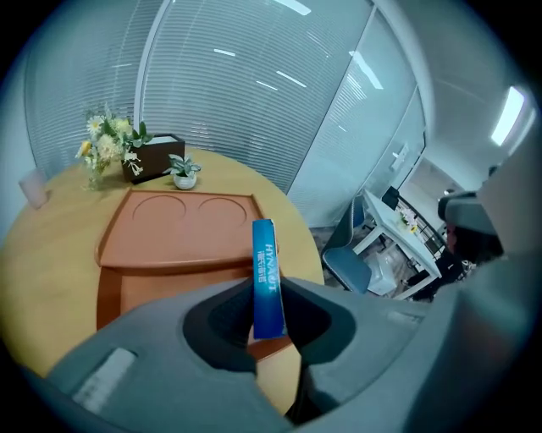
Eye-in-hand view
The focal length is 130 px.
### Are the camera and the spot at pixel column 196, row 214 less than 5 inches apart? Write 1 for yes and 0 for no.
0

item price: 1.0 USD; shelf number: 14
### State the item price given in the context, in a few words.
1.0 USD

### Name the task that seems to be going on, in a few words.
moving a small box over a table

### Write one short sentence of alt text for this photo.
A gripper works above a round wooden table with a brown tray and flowers, in a room with glass walls and blinds.

### Pick the farther one: the spot at pixel column 240, row 260 or the slim blue small package seen at column 266, row 284.
The spot at pixel column 240, row 260.

### what is distance of the spot at pixel column 169, row 131 to the camera
20.1 inches.

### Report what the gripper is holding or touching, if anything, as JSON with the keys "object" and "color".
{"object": "slim box", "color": "blue"}

